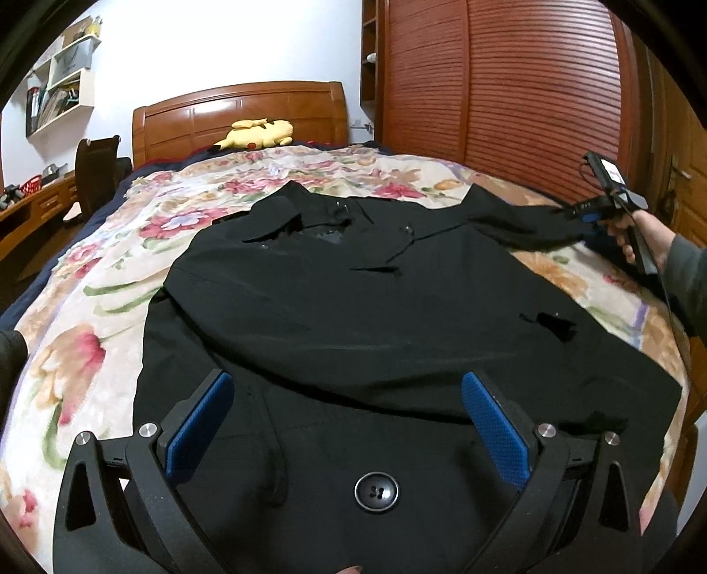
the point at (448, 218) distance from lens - 42.8 cm
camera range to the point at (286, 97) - 129.6 cm
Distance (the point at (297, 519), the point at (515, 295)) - 30.5 cm
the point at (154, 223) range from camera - 48.5 cm
